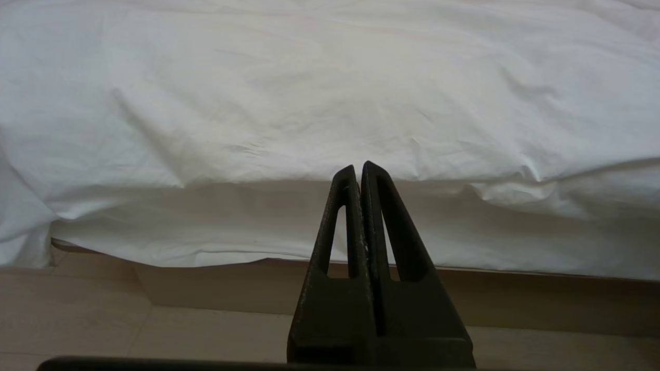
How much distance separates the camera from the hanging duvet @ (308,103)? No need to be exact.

about 40 cm

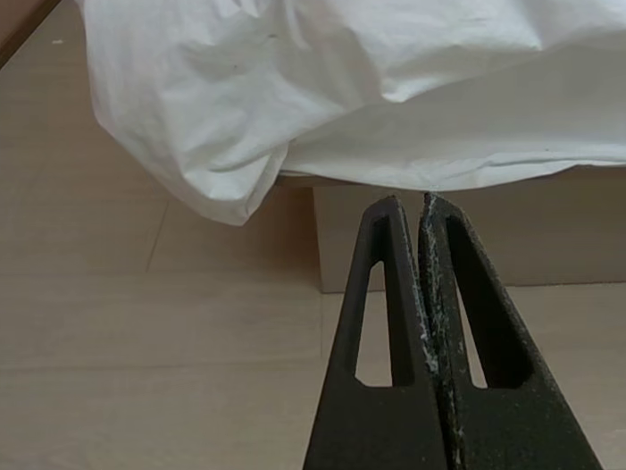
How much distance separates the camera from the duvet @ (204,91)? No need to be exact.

about 60 cm

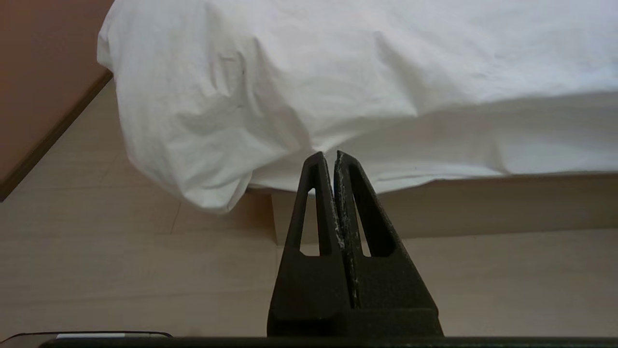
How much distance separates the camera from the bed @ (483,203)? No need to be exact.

about 79 cm

